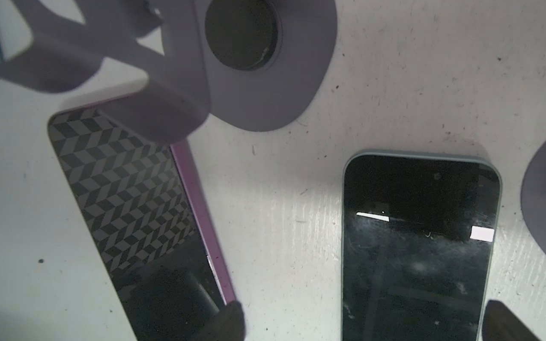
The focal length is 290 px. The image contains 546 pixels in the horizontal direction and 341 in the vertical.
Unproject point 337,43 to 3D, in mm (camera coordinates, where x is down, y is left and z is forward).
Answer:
(-55, -30, 127)

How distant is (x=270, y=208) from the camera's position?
163 mm

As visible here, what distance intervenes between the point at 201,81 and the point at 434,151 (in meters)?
0.10

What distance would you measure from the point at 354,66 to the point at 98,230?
0.549ft

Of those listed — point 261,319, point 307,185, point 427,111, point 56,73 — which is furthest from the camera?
point 261,319

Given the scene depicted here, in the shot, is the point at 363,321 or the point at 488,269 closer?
the point at 488,269

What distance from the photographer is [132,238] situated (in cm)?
19.0

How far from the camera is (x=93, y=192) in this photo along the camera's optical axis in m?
0.19

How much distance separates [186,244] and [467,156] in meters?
0.15

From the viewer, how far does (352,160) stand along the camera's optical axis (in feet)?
0.45

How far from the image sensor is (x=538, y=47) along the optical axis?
0.314 ft

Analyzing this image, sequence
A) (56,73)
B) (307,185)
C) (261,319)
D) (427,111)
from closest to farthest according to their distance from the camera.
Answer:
(56,73) → (427,111) → (307,185) → (261,319)

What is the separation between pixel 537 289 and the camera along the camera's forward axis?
0.12 meters

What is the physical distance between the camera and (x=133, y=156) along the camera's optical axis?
0.17 meters

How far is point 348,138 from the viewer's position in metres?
0.14

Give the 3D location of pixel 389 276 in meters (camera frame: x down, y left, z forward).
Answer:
(0.052, -0.061, 0.143)

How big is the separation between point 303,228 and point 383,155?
0.192ft

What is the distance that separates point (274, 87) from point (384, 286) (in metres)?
0.11

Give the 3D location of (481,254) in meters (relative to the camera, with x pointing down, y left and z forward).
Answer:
(0.039, -0.101, 0.123)

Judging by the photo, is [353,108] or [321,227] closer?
[353,108]

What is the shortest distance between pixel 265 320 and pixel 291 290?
27mm

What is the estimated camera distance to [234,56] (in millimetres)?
133

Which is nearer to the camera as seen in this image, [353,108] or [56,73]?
[56,73]
